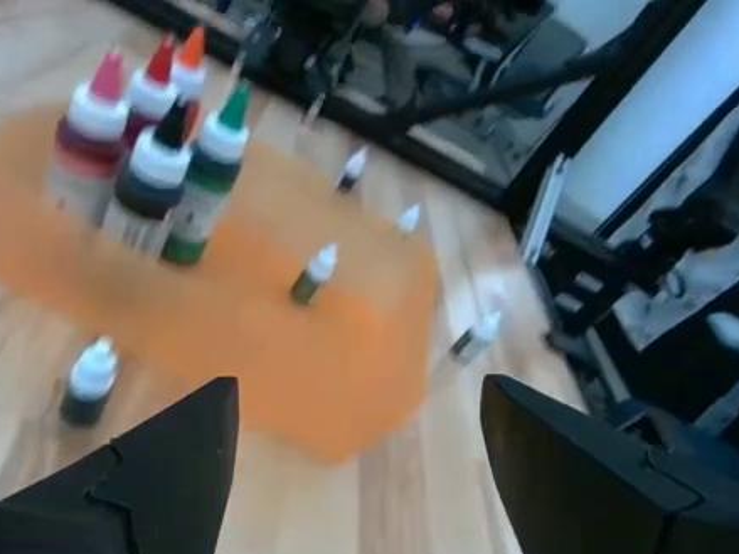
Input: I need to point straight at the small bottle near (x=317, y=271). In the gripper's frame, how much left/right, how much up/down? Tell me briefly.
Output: You'd move 1.0 cm left and 5.6 cm down.
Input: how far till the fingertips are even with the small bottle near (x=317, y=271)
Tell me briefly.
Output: Roughly 28.8 cm ahead of the tips.
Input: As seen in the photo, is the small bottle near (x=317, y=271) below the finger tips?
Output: No.
